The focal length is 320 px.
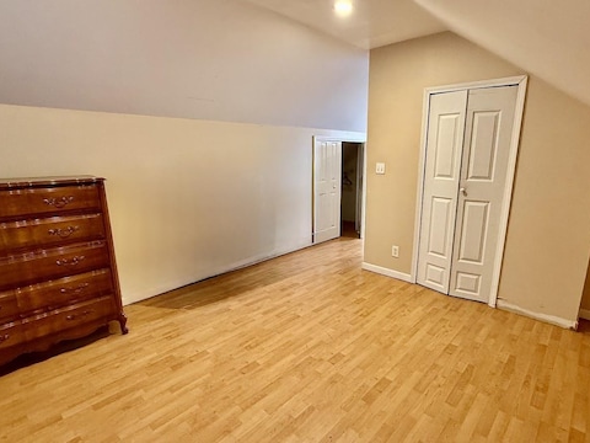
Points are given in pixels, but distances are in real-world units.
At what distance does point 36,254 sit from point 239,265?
1.96 meters

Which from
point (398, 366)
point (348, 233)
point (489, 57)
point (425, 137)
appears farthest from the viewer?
point (348, 233)

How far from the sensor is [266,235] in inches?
161

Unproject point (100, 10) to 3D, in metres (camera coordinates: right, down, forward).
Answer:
(-1.10, -1.21, 1.97)

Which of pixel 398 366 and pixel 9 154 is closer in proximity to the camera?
pixel 398 366

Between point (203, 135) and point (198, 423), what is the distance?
252 cm

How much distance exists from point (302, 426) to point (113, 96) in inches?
102

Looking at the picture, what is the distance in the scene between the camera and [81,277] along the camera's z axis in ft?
7.64

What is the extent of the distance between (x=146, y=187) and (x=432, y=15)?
2.71 m

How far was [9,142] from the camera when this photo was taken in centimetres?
237

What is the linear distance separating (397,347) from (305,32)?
263cm

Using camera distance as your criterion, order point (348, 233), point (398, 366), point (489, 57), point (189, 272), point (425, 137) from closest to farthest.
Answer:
point (398, 366) → point (489, 57) → point (425, 137) → point (189, 272) → point (348, 233)

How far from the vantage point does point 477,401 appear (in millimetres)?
1667

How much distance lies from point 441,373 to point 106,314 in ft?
7.66

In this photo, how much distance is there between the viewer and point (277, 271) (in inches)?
147

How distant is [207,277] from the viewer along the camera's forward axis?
359cm

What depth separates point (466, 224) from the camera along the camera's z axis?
2691mm

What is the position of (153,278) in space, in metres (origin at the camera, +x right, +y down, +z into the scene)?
(-1.31, 0.54, 3.17)

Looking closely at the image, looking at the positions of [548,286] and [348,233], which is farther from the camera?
[348,233]

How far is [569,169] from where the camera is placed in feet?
6.91

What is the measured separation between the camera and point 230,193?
365 centimetres

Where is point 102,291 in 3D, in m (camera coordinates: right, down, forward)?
(-1.33, 0.49, 2.42)

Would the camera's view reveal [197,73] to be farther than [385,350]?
Yes
